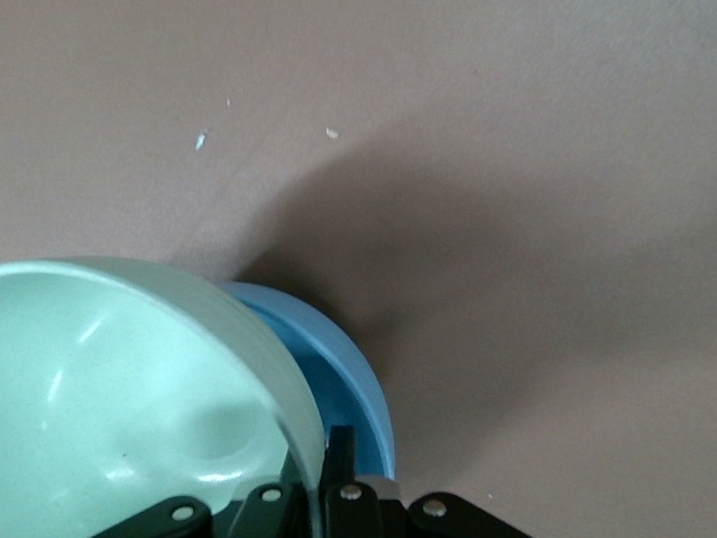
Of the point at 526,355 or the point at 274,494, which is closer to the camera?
the point at 274,494

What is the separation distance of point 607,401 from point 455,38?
149 millimetres

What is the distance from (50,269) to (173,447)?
9.2 cm

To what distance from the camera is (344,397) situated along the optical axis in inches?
7.23

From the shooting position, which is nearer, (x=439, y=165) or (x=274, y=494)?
(x=274, y=494)

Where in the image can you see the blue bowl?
(340, 384)

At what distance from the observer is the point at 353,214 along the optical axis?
0.205 m

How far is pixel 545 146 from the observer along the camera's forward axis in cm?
17.8

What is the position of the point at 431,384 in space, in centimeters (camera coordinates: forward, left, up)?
(21.6, -3.1, -4.9)

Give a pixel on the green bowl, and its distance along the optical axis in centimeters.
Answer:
(105, 411), 17.6 centimeters

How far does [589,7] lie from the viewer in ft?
0.532

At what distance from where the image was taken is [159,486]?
0.598ft

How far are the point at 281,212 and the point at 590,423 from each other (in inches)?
6.02

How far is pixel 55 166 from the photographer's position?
23.7cm

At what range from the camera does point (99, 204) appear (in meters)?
0.236

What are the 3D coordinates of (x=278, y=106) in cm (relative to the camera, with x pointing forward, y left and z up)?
(20.1, 3.2, 6.5)

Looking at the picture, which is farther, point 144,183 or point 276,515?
point 144,183

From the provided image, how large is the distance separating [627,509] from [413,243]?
14.2cm

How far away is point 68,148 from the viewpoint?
0.232 m
